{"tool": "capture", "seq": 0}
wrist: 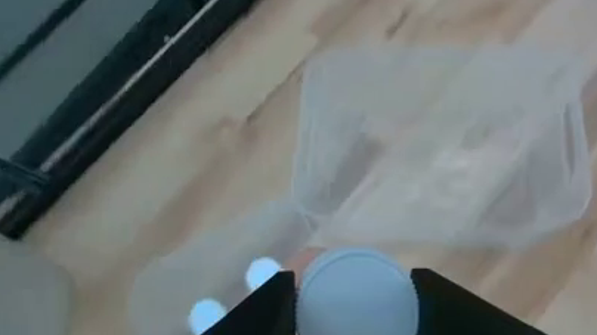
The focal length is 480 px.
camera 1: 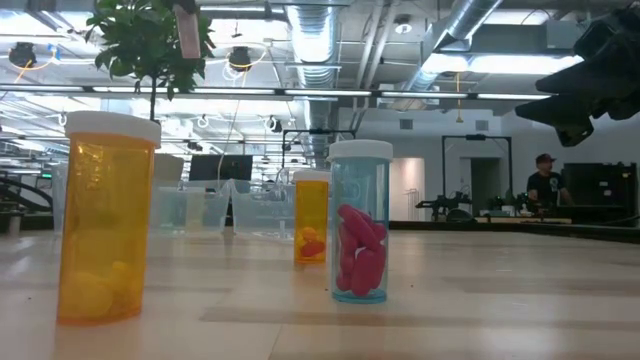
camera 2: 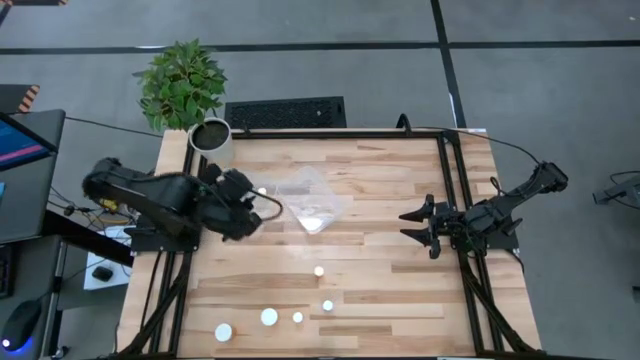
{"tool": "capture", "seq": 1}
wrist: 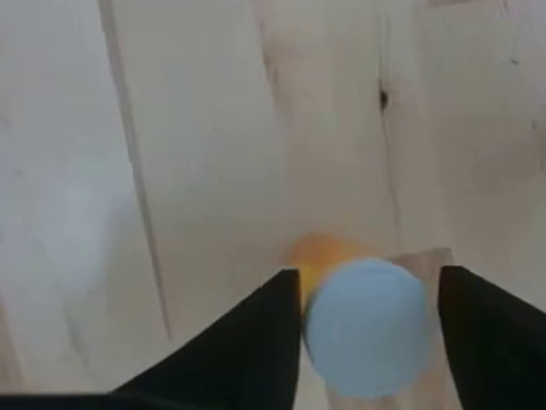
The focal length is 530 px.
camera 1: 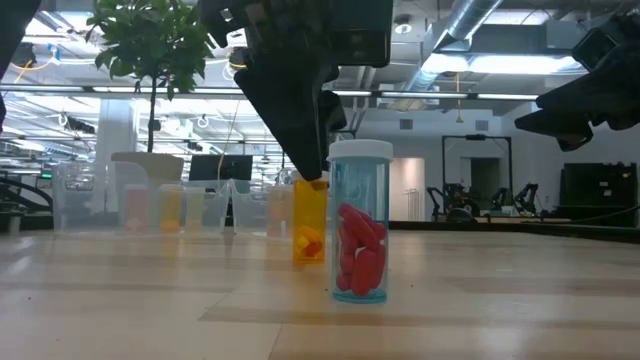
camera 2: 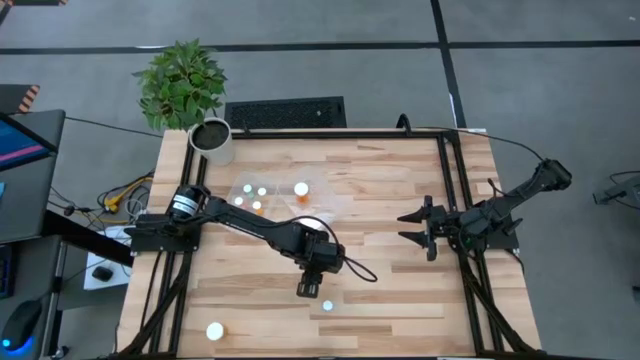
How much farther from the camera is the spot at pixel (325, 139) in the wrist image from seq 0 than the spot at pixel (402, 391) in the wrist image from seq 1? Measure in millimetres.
271 millimetres
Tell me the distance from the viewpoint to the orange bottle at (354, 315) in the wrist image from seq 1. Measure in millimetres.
94 millimetres
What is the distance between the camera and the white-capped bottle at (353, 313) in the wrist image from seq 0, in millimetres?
96 millimetres
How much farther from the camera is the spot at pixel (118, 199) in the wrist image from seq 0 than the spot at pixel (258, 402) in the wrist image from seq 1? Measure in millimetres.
379 millimetres
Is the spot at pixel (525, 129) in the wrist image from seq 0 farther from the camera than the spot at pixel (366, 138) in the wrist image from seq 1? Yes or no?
Yes
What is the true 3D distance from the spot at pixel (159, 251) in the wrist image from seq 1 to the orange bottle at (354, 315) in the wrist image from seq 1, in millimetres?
80 millimetres
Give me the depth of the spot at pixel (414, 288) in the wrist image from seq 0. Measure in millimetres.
96 millimetres
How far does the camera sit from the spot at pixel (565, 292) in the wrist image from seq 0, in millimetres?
342 millimetres
